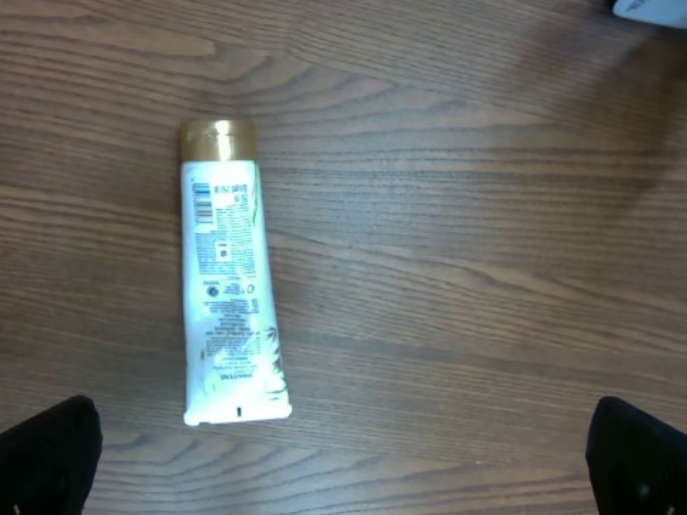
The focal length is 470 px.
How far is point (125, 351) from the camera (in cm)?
33.1
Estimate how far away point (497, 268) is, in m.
0.367
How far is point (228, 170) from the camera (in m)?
0.290
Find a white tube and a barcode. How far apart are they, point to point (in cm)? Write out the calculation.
White tube: at (236, 381), depth ≈ 32.4 cm
Barcode: at (201, 188), depth ≈ 29.0 cm
Offset in the image plane ≈ 13.0 cm
Depth offset = 32.4 − 29.0 = 3.4 cm
Straight-line distance = √(offset in the image plane² + depth offset²) = √(13.0² + 3.4²) = 13.4 cm
